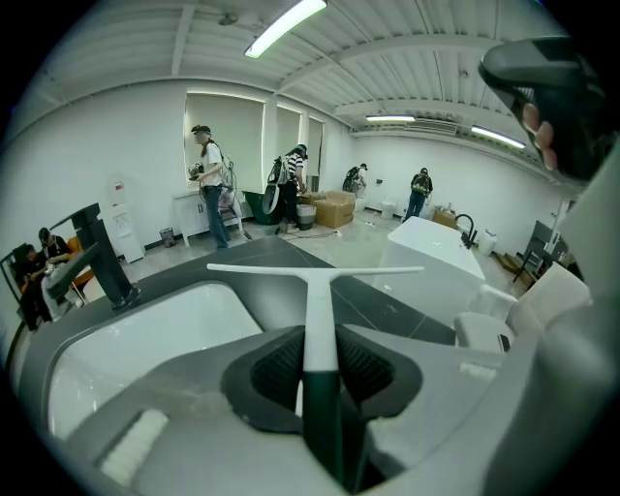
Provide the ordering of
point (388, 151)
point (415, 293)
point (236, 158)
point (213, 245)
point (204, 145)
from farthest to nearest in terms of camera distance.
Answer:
point (388, 151), point (236, 158), point (213, 245), point (204, 145), point (415, 293)

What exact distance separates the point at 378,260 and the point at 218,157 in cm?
229.4

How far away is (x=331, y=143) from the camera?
3487 millimetres

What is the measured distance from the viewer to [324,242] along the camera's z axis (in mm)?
2150

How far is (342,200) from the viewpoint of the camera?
8.911 ft

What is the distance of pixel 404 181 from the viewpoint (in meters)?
3.469

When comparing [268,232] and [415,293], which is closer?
[415,293]

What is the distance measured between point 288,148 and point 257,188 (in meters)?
1.165

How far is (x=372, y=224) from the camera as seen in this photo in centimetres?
312.9

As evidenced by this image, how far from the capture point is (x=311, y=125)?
2.948 metres

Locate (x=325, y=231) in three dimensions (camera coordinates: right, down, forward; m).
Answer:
(0.210, -0.370, 2.556)

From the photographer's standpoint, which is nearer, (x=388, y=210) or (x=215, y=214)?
(x=215, y=214)

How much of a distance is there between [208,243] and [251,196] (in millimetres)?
1036

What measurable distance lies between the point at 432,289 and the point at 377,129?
4.662 m

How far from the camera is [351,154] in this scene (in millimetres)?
4140

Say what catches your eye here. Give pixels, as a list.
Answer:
- bench (255, 255)
- squeegee (317, 315)

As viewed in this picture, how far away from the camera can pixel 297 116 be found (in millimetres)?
2618

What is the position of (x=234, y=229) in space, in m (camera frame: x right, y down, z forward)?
(-1.370, -0.402, 2.368)
